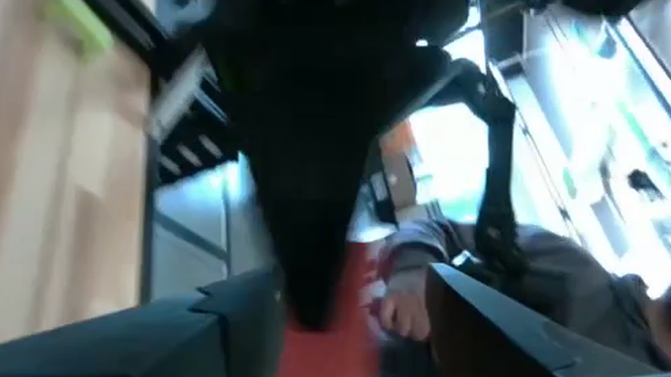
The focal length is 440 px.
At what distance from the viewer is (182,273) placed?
1.74m

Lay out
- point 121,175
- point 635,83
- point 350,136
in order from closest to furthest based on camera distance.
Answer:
point 350,136 < point 121,175 < point 635,83

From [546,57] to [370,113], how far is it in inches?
185.43

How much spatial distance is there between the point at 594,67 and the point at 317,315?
4.49 m

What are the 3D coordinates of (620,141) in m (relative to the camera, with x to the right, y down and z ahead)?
(2.321, -0.378, 3.683)

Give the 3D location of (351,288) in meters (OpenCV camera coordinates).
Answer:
(0.004, 0.027, 0.120)

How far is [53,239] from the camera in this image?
1.133 feet

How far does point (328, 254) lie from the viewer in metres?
0.12

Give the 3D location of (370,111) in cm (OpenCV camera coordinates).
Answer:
(0.8, -1.8, 10.6)

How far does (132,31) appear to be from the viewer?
1.749ft

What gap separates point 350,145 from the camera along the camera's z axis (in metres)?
0.11

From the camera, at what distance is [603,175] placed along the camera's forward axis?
3.79 metres

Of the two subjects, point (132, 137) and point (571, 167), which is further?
point (571, 167)

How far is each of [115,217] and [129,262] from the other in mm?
46

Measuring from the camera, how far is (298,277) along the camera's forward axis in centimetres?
11.8

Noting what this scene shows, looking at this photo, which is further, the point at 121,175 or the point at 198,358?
the point at 121,175

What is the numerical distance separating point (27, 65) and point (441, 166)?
2.58m

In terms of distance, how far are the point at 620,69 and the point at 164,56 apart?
159.39 inches

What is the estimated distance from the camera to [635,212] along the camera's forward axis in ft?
11.44

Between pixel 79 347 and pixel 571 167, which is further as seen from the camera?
pixel 571 167

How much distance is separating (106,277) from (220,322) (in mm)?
373

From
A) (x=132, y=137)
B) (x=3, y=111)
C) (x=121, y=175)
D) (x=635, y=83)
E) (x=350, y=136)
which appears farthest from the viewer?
(x=635, y=83)

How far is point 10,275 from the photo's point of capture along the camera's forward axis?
0.988 ft
